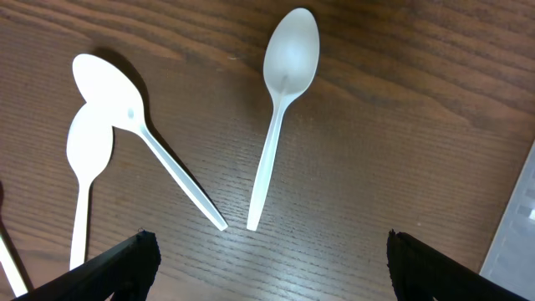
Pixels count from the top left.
lateral offset of the white spoon near [89, 140] from the gripper fingers, in centimetres? No need to be exact.

Left by 14 centimetres.

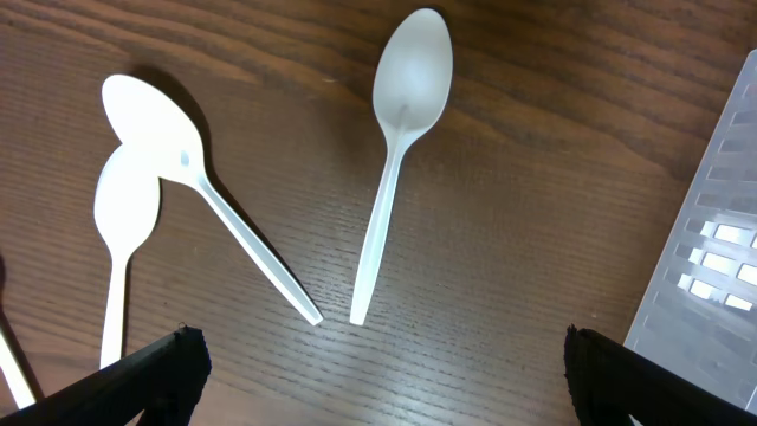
lateral offset of the white spoon near [127, 195] from the gripper fingers, in centimetres? No need to be exact.

Left by 14 centimetres.

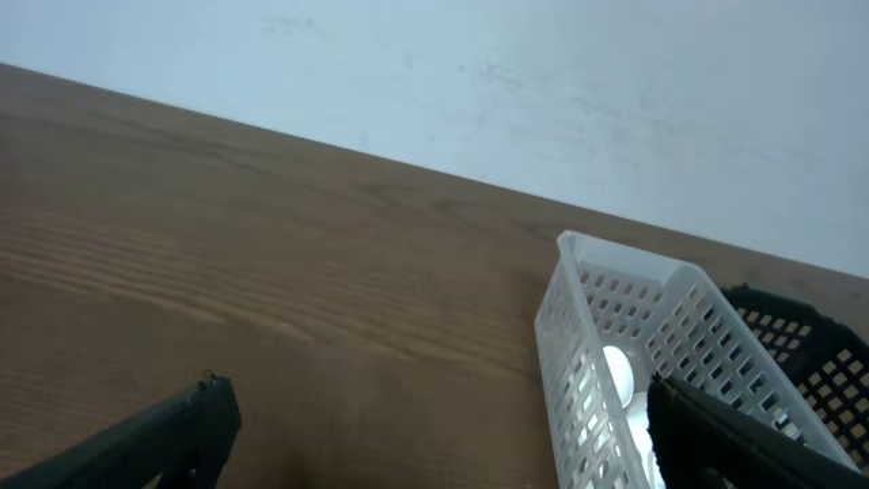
lateral offset of the black basket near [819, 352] from the gripper fingers, in centimetres? No need to be exact.

Right by 31 centimetres.

